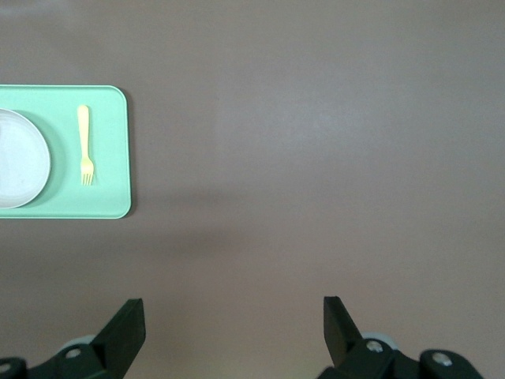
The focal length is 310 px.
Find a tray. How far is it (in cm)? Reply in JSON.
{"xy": [50, 106], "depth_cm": 60.2}
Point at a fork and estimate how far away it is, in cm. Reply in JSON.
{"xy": [83, 110], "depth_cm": 60.2}
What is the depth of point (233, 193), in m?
0.626
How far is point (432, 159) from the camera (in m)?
0.615
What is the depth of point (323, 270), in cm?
64.5
